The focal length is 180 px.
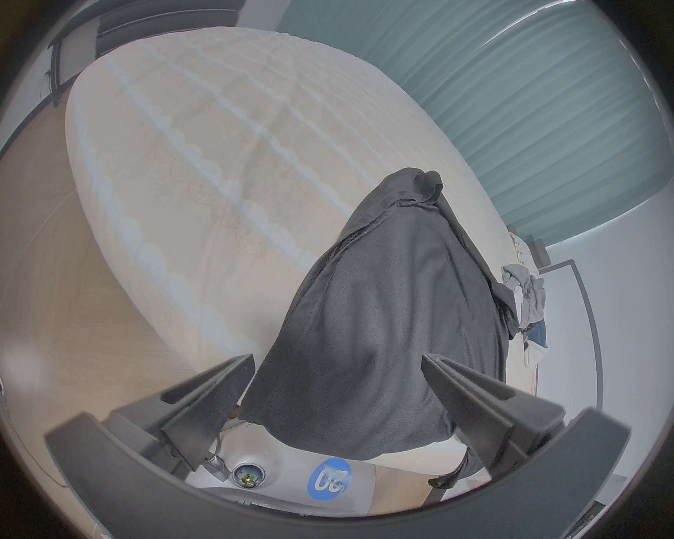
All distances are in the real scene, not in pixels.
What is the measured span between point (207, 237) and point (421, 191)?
29.5 cm

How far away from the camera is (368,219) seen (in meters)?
0.183

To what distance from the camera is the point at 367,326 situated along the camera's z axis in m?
0.144

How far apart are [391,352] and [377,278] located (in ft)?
0.224

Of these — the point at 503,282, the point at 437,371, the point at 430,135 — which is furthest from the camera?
the point at 430,135

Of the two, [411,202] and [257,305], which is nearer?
[257,305]

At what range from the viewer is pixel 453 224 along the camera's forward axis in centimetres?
29.8

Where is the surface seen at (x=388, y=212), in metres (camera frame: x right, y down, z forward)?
(0.063, -0.068, 0.207)

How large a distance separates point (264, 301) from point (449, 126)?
170.1cm

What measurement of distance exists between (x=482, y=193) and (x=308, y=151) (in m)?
1.050

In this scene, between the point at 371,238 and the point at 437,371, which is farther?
the point at 371,238

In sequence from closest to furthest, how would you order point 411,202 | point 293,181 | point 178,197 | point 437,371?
point 437,371 → point 178,197 → point 293,181 → point 411,202

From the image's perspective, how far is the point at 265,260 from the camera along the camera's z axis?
122mm

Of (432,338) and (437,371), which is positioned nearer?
(437,371)

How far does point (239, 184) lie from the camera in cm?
12.7

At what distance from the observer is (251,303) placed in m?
0.110

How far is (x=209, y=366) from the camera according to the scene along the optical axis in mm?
90

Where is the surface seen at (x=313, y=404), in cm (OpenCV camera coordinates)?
(-1.5, 9.3, 10.7)

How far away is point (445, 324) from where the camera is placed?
0.207 meters

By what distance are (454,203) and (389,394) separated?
423 mm

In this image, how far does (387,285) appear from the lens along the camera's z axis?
16.9cm

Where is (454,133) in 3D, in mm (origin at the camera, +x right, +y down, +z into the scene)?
(907, -1045, 1041)

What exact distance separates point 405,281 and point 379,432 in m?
0.146
